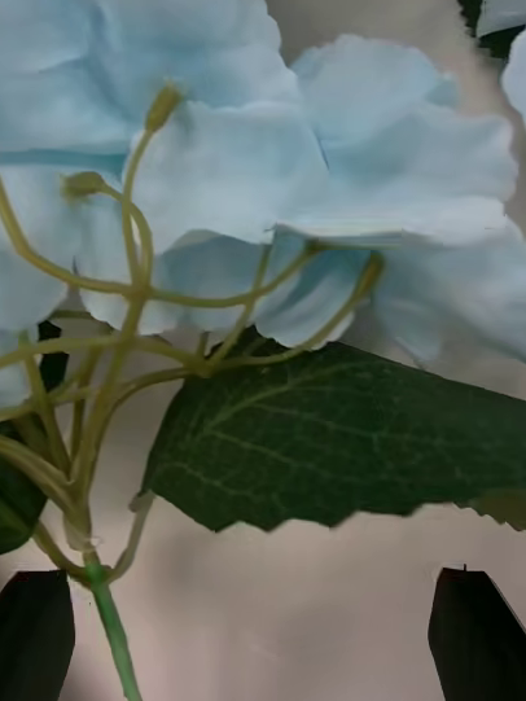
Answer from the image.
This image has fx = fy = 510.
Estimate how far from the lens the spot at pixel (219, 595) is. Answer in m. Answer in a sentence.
It's 0.143 metres away.
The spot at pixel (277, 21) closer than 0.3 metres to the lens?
yep
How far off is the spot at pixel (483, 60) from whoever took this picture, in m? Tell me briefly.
Roughly 0.122 metres from the viewpoint.
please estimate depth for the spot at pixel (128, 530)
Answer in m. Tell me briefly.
Close to 0.141 metres.
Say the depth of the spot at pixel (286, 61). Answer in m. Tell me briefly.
0.123 metres, roughly.
